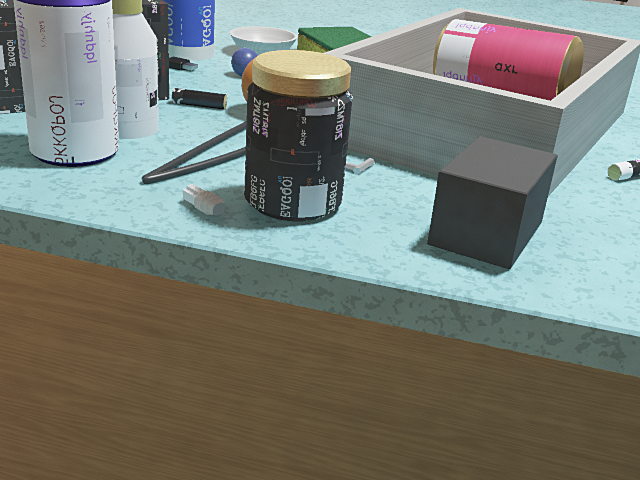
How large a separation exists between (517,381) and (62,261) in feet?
3.38

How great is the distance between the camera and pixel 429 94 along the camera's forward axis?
584mm

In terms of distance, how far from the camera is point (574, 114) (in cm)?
57.6

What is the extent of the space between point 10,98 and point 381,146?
0.32 m

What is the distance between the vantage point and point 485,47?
67.7cm

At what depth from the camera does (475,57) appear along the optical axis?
680 mm

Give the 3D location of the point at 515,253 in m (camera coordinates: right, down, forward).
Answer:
(0.122, 0.008, 0.476)

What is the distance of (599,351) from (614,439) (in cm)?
101.9

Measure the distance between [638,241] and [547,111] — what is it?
11.1 cm

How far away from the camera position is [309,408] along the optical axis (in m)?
1.35

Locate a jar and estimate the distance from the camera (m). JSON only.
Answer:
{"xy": [297, 134], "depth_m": 0.479}

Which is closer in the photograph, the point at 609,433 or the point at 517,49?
the point at 517,49

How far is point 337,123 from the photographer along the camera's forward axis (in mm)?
487

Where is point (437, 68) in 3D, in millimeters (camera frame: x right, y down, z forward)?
(109, -159, 703)

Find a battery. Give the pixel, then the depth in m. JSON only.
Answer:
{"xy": [199, 98], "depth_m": 0.703}

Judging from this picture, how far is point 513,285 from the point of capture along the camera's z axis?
1.509 ft

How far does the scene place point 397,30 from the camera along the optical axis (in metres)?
0.72

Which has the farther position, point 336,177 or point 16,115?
point 16,115

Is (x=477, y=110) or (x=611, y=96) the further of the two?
(x=611, y=96)
